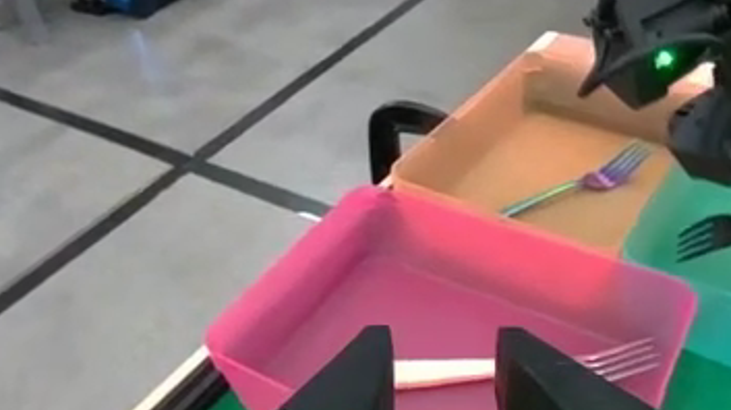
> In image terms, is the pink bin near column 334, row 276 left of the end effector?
Yes
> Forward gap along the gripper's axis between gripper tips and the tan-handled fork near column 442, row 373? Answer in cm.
About 28.9 centimeters.
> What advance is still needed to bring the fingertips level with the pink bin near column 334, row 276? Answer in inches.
About 14.8 inches, forward only.
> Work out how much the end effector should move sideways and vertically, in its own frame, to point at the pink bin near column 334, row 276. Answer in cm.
Shift 4.8 centimeters to the left and 14.5 centimeters down.
